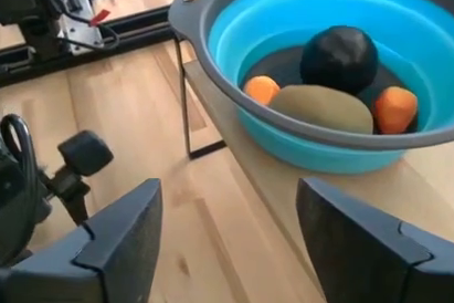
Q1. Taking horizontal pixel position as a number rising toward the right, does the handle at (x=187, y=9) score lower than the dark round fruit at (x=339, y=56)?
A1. yes

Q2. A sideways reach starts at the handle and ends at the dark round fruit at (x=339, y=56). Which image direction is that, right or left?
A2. right

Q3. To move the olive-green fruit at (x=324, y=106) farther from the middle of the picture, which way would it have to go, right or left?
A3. right

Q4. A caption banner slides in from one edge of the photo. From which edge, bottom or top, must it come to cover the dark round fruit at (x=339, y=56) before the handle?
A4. bottom

